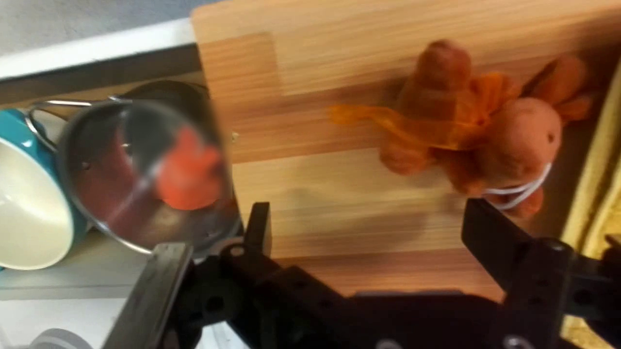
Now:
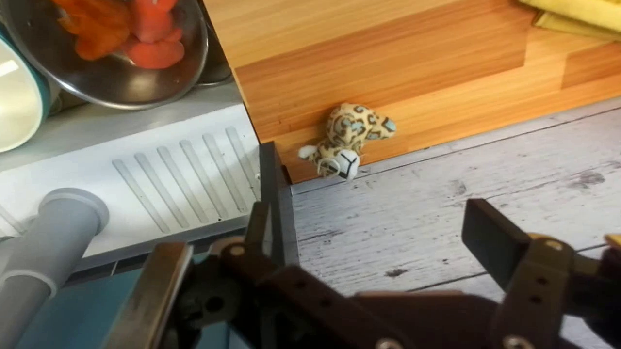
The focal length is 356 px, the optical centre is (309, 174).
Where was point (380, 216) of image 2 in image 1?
out of view
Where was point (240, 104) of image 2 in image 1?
hidden
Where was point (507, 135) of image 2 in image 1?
out of view
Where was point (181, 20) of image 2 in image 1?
[219, 174]
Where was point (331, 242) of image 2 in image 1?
out of view
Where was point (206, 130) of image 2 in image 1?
hidden
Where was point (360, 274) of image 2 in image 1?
out of view
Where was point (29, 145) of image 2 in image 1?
[52, 270]
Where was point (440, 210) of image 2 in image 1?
out of view
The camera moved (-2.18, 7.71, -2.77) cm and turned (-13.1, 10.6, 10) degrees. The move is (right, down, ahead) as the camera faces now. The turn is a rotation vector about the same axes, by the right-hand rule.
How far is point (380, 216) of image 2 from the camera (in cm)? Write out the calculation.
Same point in image 1: out of view, so can't triangulate
Depth: about 24.2 cm
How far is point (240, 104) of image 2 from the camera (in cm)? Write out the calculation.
Same point in image 1: hidden, so can't triangulate
Depth: about 25.8 cm
